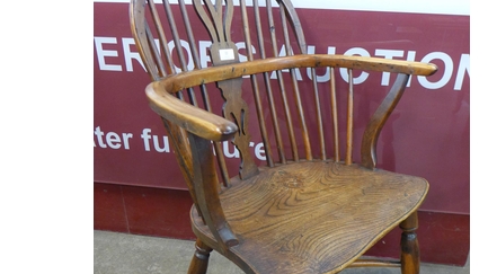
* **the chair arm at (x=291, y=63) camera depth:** 1.3 metres
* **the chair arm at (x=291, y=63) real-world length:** 0.6 metres
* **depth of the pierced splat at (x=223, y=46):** 1.3 metres
